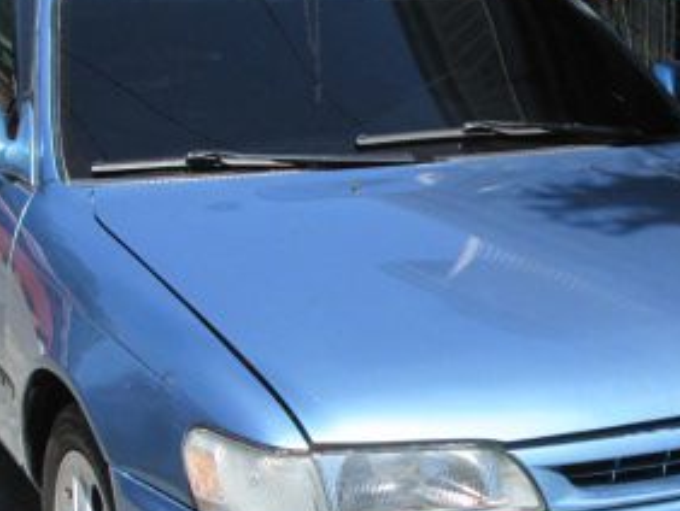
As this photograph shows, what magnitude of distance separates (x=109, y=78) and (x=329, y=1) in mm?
632

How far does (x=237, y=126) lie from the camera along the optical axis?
4560 mm

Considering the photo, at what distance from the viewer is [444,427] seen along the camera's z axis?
3.26 metres

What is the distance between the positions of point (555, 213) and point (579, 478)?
102 centimetres

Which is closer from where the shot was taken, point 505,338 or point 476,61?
point 505,338

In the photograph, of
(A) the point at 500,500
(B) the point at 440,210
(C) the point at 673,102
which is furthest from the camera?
(C) the point at 673,102

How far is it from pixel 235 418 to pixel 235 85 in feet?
4.92

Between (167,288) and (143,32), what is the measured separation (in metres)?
1.14

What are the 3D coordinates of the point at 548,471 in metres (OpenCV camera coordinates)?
(0.37, 0.38, 3.27)

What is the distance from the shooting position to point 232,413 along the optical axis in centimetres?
333

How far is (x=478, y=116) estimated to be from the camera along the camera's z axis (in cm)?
472

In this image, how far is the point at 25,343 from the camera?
13.9ft

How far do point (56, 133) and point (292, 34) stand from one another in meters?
0.68

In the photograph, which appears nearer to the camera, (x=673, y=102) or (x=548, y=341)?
(x=548, y=341)

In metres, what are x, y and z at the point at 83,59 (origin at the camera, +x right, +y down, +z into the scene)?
(-0.63, -0.48, 4.64)

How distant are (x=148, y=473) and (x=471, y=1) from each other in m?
1.99

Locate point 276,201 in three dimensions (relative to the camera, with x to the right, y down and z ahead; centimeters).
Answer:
(-14, -12, 426)

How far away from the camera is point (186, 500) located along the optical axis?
11.2 feet

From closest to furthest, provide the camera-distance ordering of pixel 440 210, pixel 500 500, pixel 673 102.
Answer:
pixel 500 500 → pixel 440 210 → pixel 673 102

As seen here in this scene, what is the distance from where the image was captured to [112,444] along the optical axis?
144 inches

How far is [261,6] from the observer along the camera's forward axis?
481 centimetres

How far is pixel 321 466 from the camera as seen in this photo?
3233 mm
